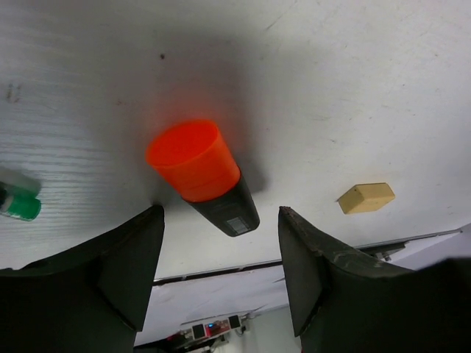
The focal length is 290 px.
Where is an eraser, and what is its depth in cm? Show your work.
Location: (366, 198)
Edges: (337, 201), (394, 194)
Span in pixels = sqrt((394 - 337)^2 + (201 - 194)^2) = 57 px
Physical span ≈ 4.0 cm
Depth = focal length * physical span / span in pixels = 290 * 4.0 / 57 = 20.4 cm
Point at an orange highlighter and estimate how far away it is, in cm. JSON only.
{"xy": [202, 176], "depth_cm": 10.3}
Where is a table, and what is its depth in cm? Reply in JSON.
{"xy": [331, 73], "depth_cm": 10.0}
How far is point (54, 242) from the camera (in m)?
0.148
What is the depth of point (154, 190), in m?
0.132
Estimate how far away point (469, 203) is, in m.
0.359
